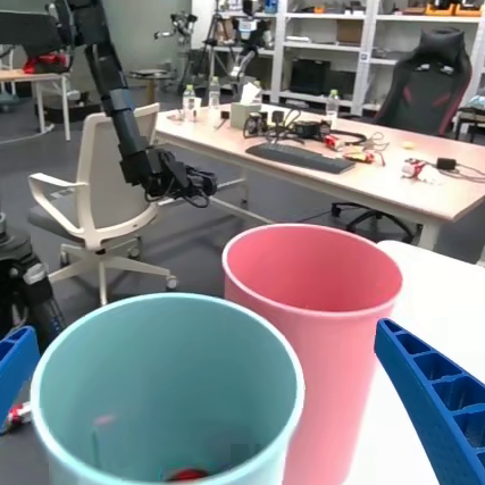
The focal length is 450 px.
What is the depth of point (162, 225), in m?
2.953
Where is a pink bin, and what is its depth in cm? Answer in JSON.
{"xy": [320, 412], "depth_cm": 37.6}
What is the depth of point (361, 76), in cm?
659.5
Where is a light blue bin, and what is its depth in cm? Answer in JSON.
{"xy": [167, 304], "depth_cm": 34.7}
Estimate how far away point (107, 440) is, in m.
0.343
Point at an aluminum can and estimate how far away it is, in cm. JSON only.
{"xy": [183, 475], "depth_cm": 38.2}
